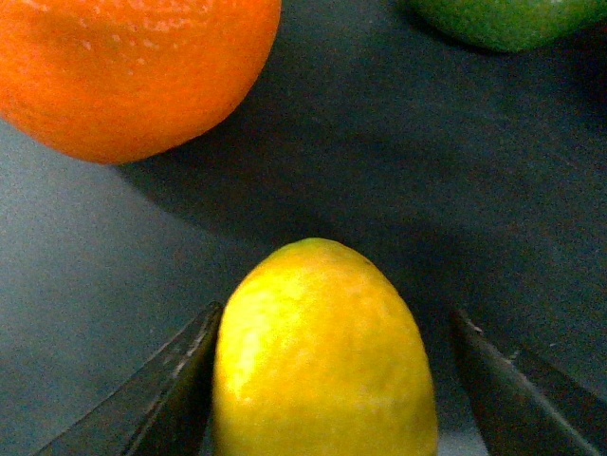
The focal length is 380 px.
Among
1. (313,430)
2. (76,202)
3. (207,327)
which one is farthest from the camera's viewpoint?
(76,202)

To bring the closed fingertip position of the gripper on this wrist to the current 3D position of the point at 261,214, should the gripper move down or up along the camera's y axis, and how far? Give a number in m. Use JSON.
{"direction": "up", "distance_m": 0.029}

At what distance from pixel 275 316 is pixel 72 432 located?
38 millimetres

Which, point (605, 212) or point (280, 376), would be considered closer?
point (280, 376)

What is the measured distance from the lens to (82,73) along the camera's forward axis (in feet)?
0.232

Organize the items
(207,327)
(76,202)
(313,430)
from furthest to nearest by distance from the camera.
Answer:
(76,202) → (207,327) → (313,430)

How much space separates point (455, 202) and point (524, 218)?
26 millimetres

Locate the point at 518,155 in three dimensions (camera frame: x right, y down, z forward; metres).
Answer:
(0.081, -0.029, 0.141)

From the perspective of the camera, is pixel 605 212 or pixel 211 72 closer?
pixel 211 72

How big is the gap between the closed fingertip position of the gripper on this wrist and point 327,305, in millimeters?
27

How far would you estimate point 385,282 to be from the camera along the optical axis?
88 mm

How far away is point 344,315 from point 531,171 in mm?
108

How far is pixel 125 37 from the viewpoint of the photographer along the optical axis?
0.069m

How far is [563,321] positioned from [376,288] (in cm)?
8.8

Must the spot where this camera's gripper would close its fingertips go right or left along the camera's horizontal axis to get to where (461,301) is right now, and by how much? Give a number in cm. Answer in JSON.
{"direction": "right", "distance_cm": 4.6}

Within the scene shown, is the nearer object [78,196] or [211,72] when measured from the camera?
[211,72]

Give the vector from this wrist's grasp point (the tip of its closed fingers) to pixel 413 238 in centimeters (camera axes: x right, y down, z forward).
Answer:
(3.0, -2.0, 3.2)

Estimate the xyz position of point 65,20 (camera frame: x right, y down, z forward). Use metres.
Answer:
(-0.041, -0.036, 0.064)

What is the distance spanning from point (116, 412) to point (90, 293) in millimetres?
73

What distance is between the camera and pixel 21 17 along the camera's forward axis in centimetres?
6.3

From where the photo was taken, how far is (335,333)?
0.238ft

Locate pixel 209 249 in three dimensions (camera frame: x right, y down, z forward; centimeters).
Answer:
(-3.2, 0.6, 12.8)

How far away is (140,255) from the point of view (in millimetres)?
127

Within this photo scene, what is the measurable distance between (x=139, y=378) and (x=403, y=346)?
0.170 feet

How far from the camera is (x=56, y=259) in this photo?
0.413ft

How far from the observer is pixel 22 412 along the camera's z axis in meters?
0.115

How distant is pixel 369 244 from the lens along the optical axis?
131mm
